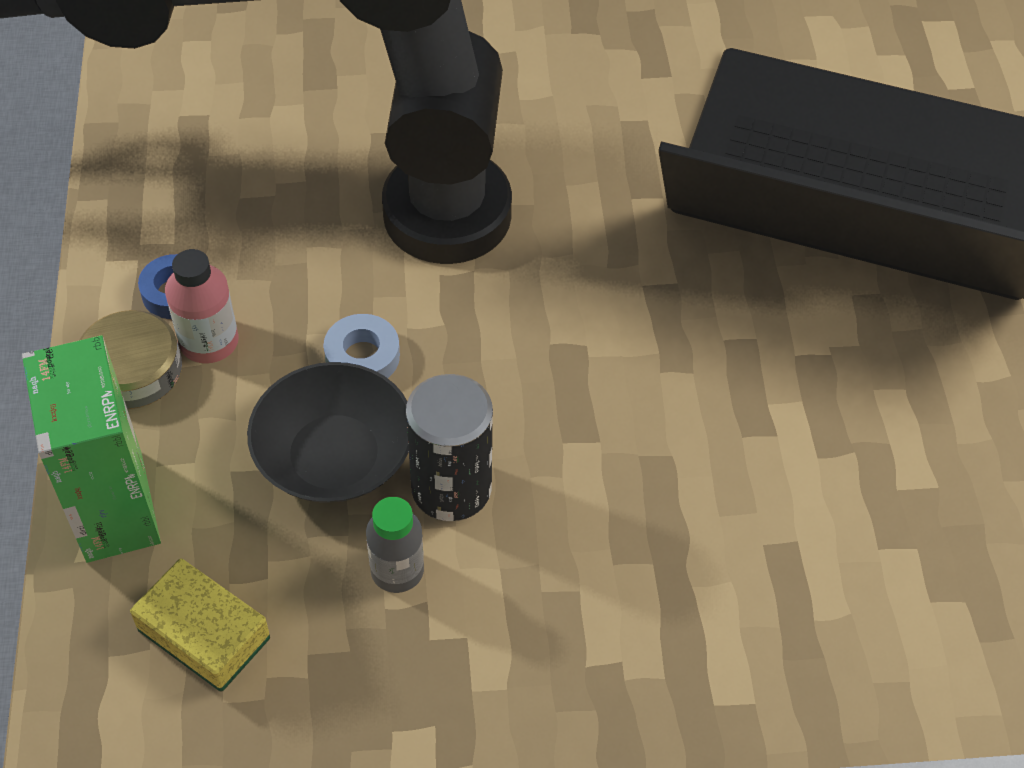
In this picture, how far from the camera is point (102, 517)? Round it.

1.2 m

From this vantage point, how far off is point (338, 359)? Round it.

1.3 m

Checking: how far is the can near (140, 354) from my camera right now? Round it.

1.3 m

